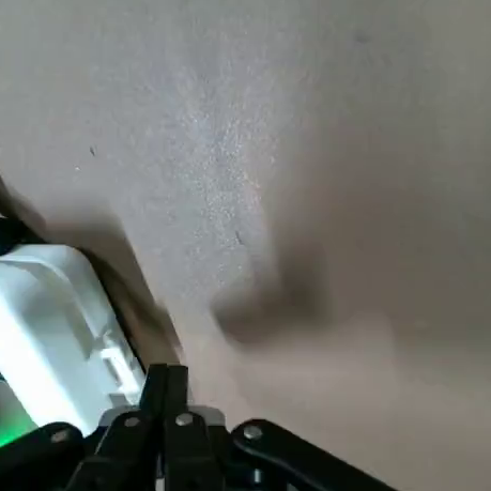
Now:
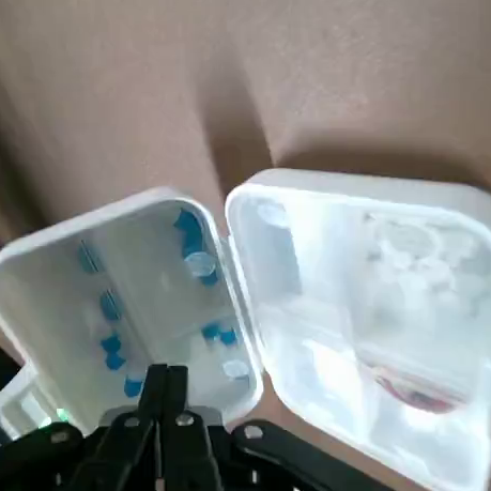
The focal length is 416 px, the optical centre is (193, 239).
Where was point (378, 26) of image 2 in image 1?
[13, 173]
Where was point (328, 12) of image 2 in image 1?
out of view
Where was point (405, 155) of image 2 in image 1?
[49, 232]
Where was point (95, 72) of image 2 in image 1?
out of view
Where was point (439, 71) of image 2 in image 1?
[40, 193]
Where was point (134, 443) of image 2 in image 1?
on the gripper
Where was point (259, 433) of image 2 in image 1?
on the gripper
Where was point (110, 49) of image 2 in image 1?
out of view
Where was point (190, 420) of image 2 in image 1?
on the gripper
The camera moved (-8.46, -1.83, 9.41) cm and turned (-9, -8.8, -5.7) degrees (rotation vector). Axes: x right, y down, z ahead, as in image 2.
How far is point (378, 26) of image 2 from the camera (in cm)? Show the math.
Same point in image 1: (13, 173)
Lens distortion: small
Without the rotation = (13, 173) rotated by (9, 8.8, 5.7) degrees = (90, 95)
Shift in x = 90 − 378 = -288 px
Pixels from centre = 90 − 193 = -103 px
Depth = (focal length × move right − pixels from centre × move ahead) / shift = (416 × (-8.46) − (-103) × 9.41) / (-288) = (-3519.36 − (-969.23)) / (-288) = -2550.13 / (-288) = 8.9 cm
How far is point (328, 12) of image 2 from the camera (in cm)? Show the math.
Same point in image 1: out of view, so can't triangulate
Estimated depth ≈ 9.1 cm
